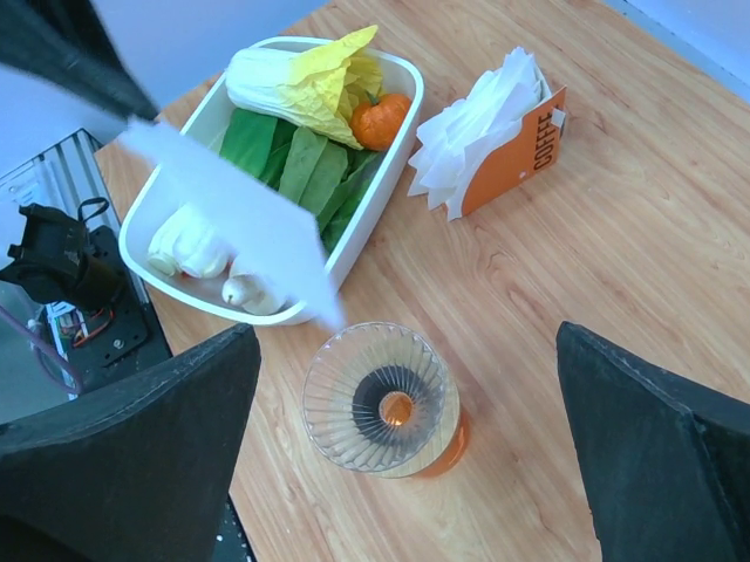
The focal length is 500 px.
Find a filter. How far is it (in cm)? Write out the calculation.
Position in the image: (381, 392)
Edge pixels: (305, 383), (458, 415)
Apparent size = √((458 - 305)² + (415 - 383)²) = 156 px
Physical size ≈ 11.0 cm
Distance from the camera = focal length · physical size / apparent size = 500 · 11.0 / 156 = 35.3 cm
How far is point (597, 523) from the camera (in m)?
0.118
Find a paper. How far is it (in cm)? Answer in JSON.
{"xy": [477, 123], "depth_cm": 48.3}
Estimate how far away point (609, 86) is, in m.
0.611
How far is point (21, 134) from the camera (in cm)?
73.9
